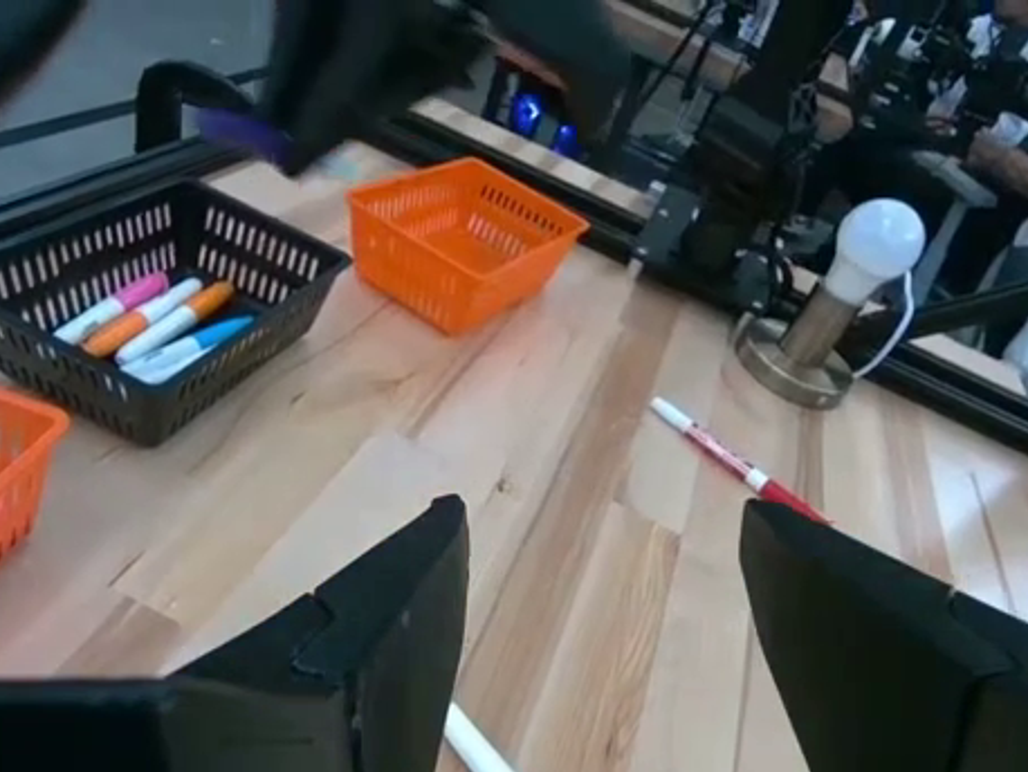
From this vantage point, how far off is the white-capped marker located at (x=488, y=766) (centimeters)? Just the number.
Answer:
26.5
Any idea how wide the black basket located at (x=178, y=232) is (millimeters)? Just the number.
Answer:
151
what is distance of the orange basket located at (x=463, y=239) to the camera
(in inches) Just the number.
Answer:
22.5
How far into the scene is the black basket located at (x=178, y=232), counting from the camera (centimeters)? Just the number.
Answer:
41.4
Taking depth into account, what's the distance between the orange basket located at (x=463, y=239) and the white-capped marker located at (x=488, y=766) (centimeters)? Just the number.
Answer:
40.7
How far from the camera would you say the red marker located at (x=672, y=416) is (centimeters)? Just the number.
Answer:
48.2
